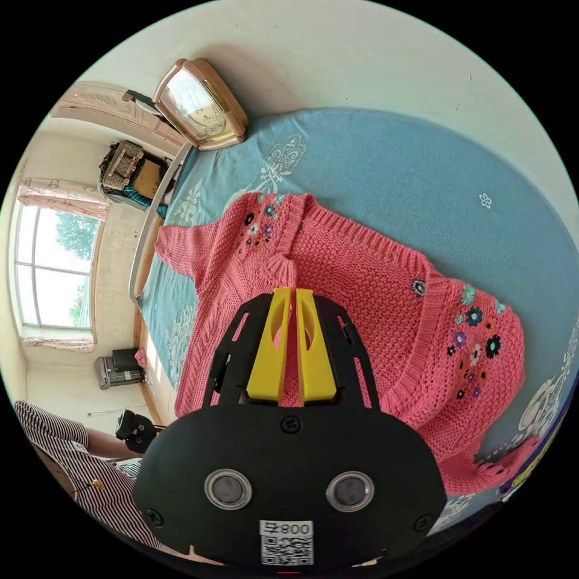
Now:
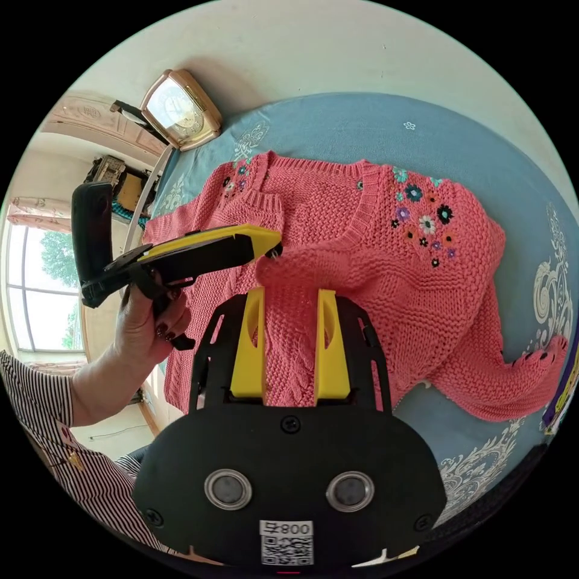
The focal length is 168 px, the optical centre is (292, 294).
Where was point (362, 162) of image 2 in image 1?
[426, 260]
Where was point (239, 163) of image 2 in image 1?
[266, 197]
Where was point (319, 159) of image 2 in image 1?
[371, 226]
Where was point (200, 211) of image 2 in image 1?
[217, 251]
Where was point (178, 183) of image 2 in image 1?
[194, 190]
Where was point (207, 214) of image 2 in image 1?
[225, 255]
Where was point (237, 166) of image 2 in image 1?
[264, 202]
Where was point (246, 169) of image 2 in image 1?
[275, 211]
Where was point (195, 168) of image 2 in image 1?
[213, 178]
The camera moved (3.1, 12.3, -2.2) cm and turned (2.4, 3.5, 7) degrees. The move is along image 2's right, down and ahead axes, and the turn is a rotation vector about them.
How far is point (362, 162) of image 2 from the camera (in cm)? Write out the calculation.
In image 1: (426, 260)
Lens distortion: too large to triangulate
Depth by eye ≈ 17.0 cm
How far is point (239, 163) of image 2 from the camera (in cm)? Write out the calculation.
In image 1: (266, 197)
Lens distortion: too large to triangulate
Depth by eye ≈ 26.5 cm
